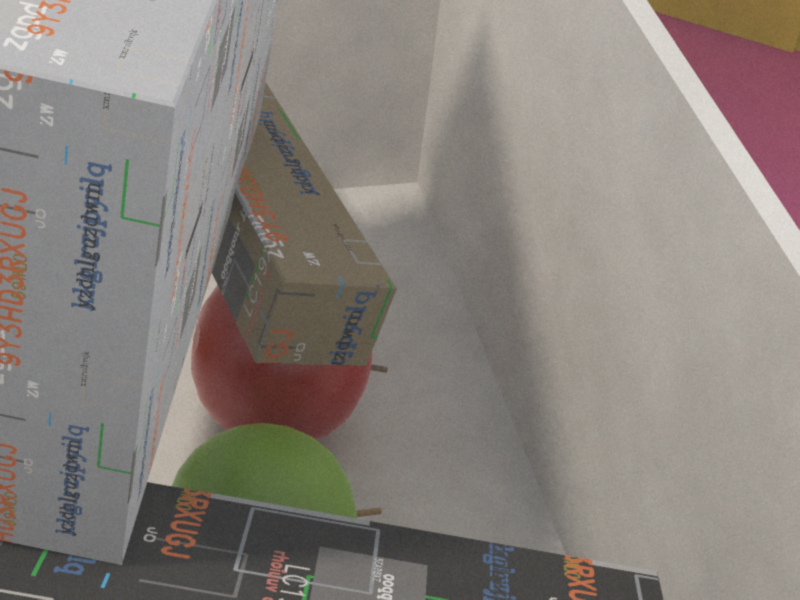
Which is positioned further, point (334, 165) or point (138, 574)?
point (334, 165)

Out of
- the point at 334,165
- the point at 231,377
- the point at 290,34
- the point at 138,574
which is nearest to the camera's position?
the point at 138,574

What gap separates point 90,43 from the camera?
0.334m

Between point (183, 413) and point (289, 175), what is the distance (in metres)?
0.121

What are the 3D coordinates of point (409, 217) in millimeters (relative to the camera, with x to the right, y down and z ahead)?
(5, -40, 740)

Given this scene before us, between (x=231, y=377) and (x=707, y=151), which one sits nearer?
(x=707, y=151)

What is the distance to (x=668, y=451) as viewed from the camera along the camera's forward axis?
48.7cm

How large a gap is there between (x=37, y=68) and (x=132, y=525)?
158 millimetres

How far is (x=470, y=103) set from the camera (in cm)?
66.1

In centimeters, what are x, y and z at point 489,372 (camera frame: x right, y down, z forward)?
(3.9, 3.2, 66.6)

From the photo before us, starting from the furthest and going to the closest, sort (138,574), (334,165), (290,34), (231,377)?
(334,165) → (290,34) → (231,377) → (138,574)

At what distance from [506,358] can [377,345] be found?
2.43 inches

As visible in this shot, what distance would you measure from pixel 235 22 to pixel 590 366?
7.94 inches

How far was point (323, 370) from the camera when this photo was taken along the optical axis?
57.6 centimetres

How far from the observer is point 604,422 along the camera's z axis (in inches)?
21.26

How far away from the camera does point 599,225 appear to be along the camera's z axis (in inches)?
20.73

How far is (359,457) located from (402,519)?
0.036 meters

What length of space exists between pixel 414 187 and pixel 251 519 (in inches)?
12.84

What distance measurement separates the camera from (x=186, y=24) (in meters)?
0.347

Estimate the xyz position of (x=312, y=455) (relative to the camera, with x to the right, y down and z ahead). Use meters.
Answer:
(-0.031, 0.054, 0.529)

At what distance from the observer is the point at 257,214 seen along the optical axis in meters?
0.541

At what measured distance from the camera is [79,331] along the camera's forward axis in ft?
1.209

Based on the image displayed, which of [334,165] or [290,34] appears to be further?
[334,165]
